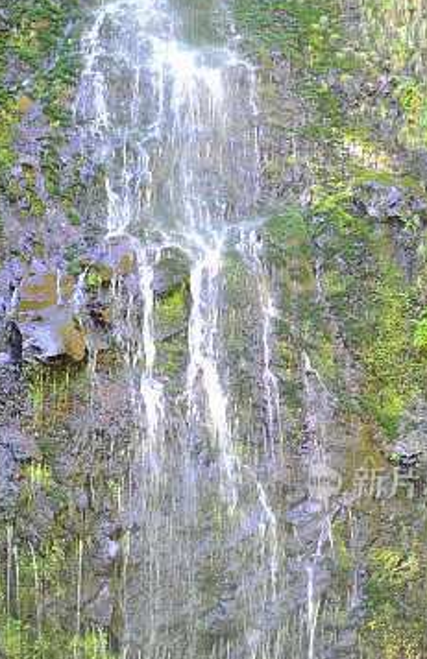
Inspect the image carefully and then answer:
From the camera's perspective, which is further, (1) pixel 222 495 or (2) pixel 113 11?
(2) pixel 113 11

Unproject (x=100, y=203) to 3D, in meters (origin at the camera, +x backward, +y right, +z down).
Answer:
(-9.37, -1.12, -1.21)

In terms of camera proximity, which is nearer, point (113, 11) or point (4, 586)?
point (4, 586)

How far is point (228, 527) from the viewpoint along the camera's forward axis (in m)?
7.65

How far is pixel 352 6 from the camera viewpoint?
39.5 feet

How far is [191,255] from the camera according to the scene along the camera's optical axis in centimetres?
898

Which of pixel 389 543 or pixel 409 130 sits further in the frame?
pixel 409 130

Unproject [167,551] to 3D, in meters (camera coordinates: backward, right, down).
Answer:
(-7.49, -0.37, 1.82)

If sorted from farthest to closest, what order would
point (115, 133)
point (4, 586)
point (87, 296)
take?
1. point (115, 133)
2. point (87, 296)
3. point (4, 586)

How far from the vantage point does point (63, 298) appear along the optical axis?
8366 millimetres

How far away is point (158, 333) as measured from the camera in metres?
8.44

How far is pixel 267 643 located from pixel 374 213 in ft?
15.0

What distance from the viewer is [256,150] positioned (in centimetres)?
1024

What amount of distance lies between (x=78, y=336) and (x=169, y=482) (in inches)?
59.6

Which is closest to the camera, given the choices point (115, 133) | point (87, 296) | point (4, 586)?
point (4, 586)

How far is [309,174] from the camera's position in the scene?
33.1 ft

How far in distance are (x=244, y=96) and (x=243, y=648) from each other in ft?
20.1

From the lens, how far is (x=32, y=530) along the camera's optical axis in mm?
7320

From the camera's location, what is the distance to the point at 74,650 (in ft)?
23.1

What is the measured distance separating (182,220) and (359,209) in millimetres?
1820

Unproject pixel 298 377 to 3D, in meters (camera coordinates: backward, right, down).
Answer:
(-8.51, 0.76, 0.45)

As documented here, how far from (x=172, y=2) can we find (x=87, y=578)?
7.42 m

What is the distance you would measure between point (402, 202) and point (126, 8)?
4198mm
